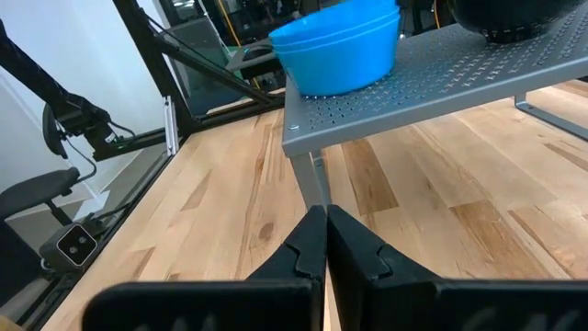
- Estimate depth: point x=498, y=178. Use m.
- 0.32 m
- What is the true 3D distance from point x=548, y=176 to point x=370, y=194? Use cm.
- 18 cm
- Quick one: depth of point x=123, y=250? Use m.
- 0.41 m
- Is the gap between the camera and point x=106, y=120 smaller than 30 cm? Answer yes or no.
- No
